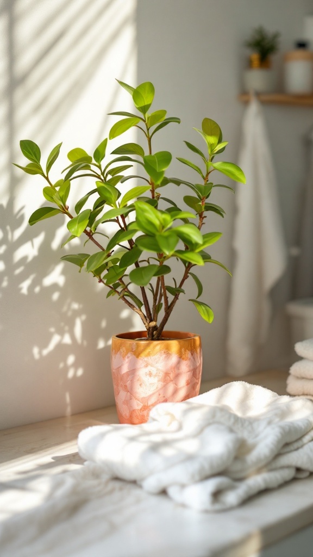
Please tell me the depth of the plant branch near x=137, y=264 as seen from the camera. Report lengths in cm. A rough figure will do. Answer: 136 cm
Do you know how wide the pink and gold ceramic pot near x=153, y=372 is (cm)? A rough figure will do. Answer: 11 cm
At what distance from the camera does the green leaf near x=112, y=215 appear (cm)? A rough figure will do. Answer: 124 cm
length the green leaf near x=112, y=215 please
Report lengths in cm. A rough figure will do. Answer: 6 cm
